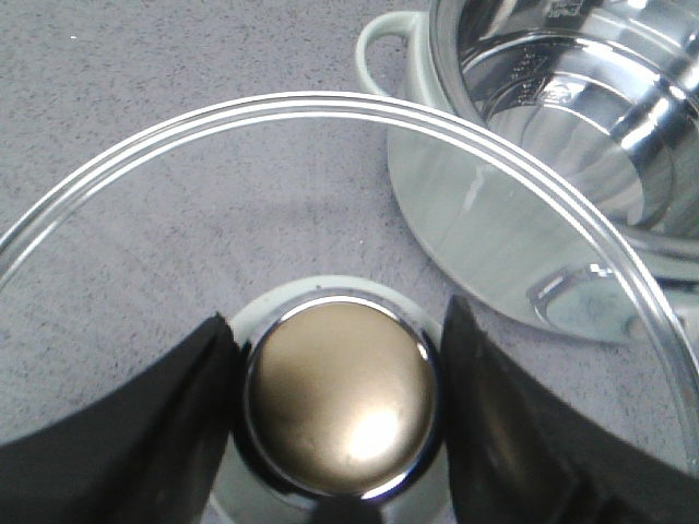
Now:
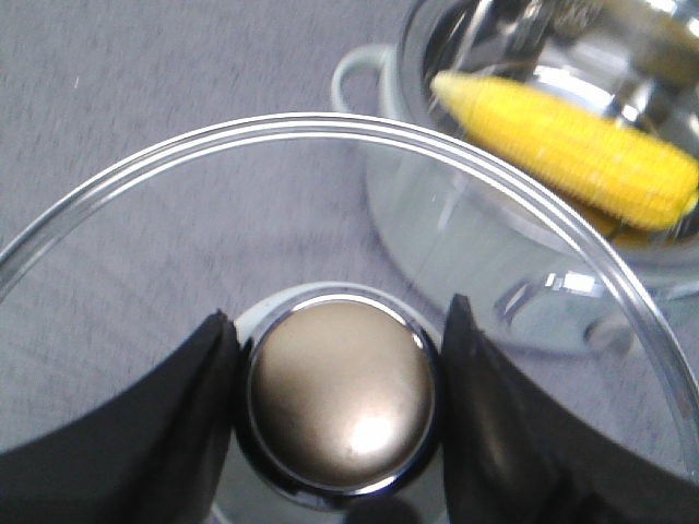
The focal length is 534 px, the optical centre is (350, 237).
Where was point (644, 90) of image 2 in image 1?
[695, 68]
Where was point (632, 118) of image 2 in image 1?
[681, 97]
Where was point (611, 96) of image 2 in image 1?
[657, 75]
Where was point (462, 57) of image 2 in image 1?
[500, 23]
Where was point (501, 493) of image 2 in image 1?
on the gripper
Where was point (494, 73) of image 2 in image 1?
[531, 41]
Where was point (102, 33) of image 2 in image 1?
out of view
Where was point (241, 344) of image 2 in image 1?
on the gripper
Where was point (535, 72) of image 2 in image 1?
[575, 43]
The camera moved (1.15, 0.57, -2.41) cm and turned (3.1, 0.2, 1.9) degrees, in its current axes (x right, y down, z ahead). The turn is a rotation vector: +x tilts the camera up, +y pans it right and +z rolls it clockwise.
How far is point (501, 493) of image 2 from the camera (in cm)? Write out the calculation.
In image 1: it moves with the camera, so can't triangulate
Estimated depth ~ 8.2 cm
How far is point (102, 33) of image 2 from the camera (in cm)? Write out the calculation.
In image 1: out of view, so can't triangulate
Estimated depth ~ 48.4 cm
